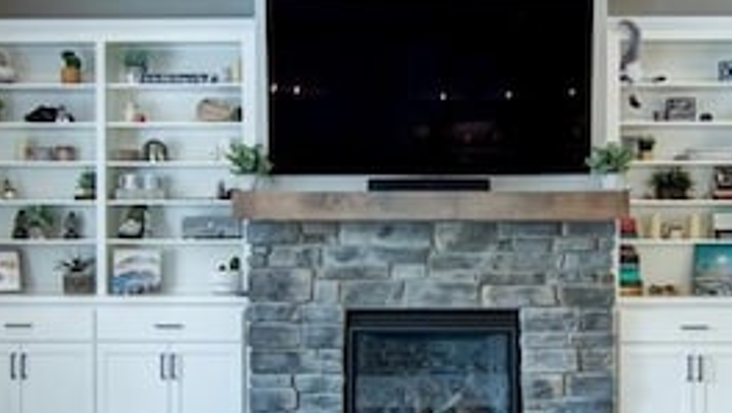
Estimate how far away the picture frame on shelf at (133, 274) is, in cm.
500.8
